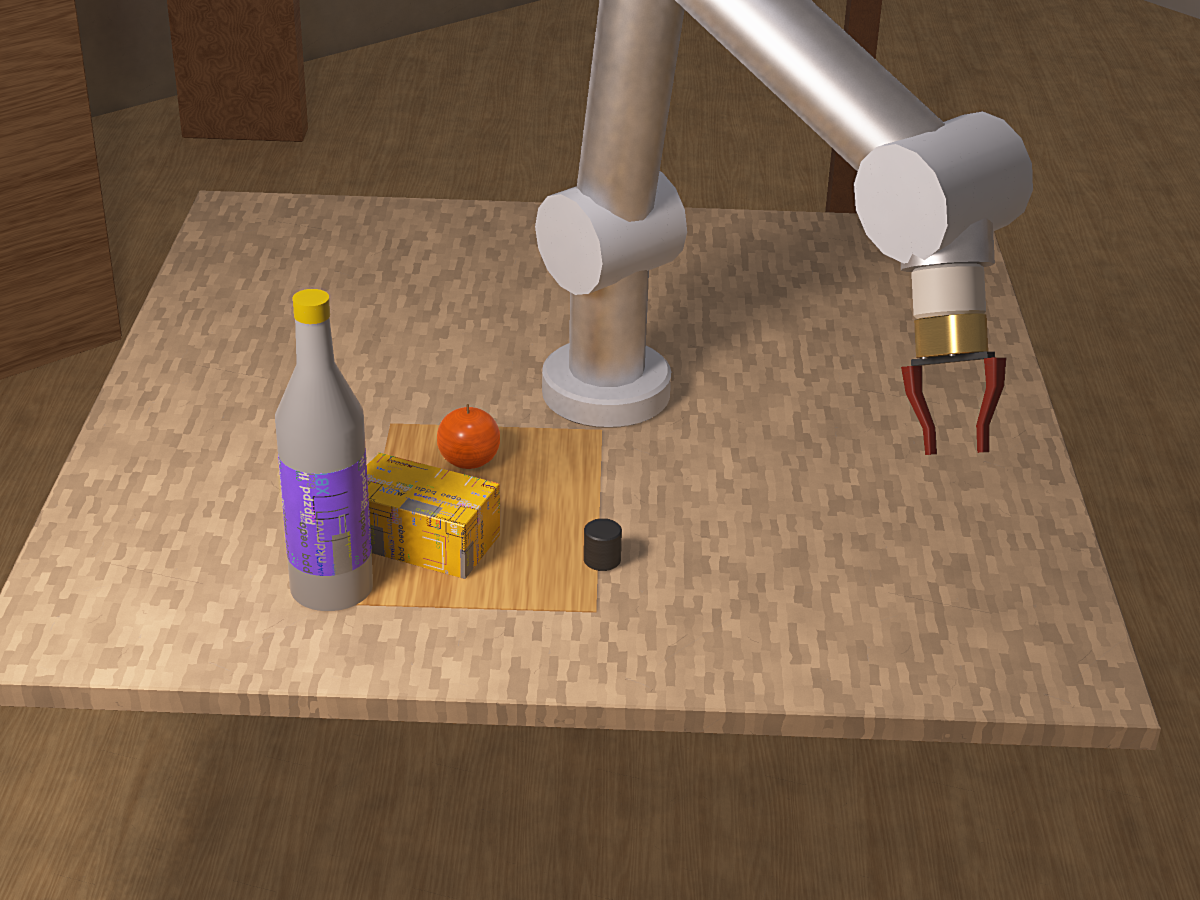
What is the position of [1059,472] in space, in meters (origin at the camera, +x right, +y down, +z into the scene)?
(0.470, 0.023, 1.861)

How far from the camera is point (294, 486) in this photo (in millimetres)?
1574

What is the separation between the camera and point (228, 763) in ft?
8.135

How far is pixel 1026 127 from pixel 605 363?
275.0cm

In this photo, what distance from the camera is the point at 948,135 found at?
5.088 feet

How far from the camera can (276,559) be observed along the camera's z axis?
67.21 inches

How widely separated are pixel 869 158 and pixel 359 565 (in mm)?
575

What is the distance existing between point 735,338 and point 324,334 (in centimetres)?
67.9

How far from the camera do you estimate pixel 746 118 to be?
4364mm

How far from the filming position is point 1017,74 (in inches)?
182.71

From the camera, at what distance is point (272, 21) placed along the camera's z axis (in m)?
4.027

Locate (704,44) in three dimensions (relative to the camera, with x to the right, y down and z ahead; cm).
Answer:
(27.4, -106.2, 476.3)

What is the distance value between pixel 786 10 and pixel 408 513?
562 mm

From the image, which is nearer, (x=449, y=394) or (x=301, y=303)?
(x=301, y=303)

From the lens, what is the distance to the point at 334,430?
1.543 m

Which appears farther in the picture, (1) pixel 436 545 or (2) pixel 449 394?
(2) pixel 449 394

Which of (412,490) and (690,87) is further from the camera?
(690,87)
